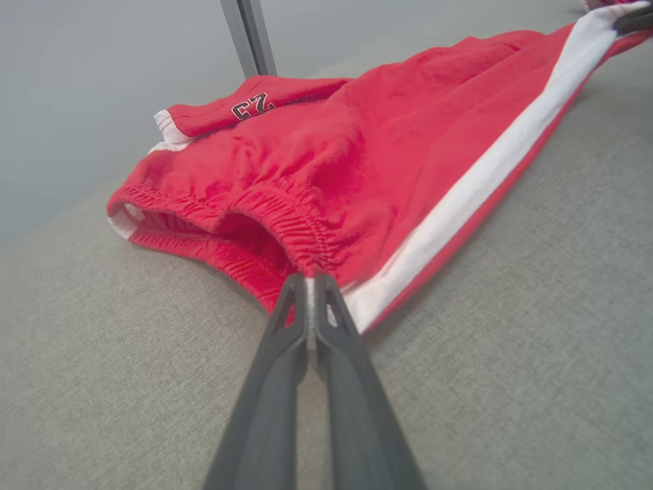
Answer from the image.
(1) Quick one: depth of the stripe begins at pixel (373, 297) in centimetres? Leave out the unit.
Solution: 13.4
(2) The gathered waistband at pixel (261, 210) is less than 30 centimeters from camera, true?
Solution: yes
(3) Give the depth of the point at (472, 403) relative to the camera. I need it in centimetres. Leave out the unit.
Solution: 13.2
